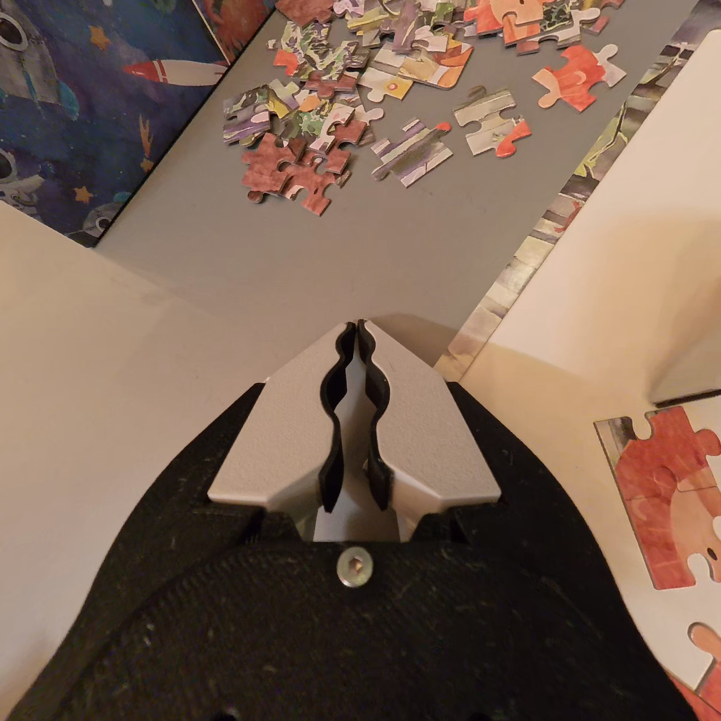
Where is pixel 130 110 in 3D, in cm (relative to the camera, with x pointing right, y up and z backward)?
(-13.0, 14.1, -17.1)

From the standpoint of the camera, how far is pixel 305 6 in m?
0.198

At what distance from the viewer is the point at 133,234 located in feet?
0.610

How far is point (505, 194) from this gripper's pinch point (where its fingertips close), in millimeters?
103

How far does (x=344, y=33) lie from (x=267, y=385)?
23.8 centimetres

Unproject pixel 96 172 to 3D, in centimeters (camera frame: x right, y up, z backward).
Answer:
(-15.0, 10.7, -17.2)

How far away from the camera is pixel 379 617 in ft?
0.146

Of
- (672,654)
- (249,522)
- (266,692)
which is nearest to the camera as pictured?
(266,692)

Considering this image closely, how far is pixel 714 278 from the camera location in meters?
0.132

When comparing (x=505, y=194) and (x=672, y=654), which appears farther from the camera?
(x=505, y=194)

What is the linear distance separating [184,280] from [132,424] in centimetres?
8.3

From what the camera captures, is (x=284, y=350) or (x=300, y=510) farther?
(x=284, y=350)

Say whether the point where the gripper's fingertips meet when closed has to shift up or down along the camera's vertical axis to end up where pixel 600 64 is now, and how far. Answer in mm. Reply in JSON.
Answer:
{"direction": "up", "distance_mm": 143}

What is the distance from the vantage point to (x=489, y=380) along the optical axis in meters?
0.139

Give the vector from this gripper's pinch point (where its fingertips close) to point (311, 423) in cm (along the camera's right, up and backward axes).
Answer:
(-1.3, -3.2, 7.0)

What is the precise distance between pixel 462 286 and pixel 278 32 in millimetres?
217

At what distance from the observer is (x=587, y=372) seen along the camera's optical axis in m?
0.133

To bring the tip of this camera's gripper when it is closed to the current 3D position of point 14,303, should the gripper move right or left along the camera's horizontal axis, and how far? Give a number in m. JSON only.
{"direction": "left", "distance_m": 0.216}

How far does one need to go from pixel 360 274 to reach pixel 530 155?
10.8 centimetres

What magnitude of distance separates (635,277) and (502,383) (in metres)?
0.077

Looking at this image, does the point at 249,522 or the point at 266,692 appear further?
the point at 249,522

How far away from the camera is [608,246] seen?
0.142 m

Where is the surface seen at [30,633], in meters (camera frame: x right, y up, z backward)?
(-0.159, -0.131, -0.146)

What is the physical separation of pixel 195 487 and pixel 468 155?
0.194m

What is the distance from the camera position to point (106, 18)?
0.148 m

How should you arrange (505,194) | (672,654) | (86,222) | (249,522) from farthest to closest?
(86,222), (505,194), (672,654), (249,522)

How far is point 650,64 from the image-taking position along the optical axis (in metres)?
0.157
